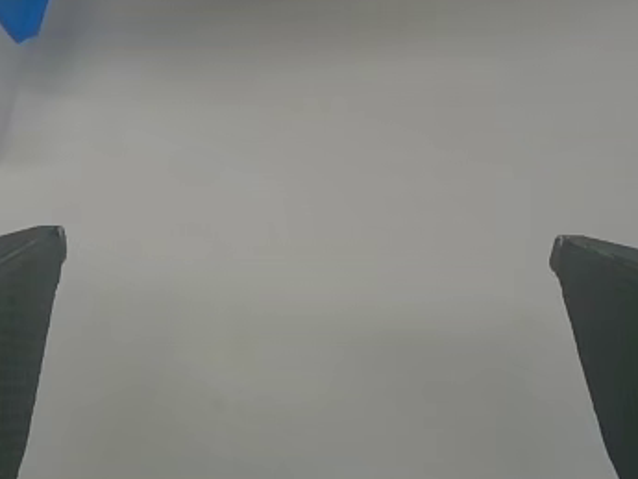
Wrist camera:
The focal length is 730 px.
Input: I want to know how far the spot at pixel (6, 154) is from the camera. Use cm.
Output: Roughly 19.2 centimetres.
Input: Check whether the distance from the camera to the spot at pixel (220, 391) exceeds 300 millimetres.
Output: No
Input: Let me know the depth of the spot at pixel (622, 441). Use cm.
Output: About 8.7 centimetres.
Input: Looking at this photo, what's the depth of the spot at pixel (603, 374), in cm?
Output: The camera is 9.2 centimetres from the spot at pixel (603, 374).
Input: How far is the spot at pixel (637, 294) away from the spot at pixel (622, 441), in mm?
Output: I'd say 17 millimetres.
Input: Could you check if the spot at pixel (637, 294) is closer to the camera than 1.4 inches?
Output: No
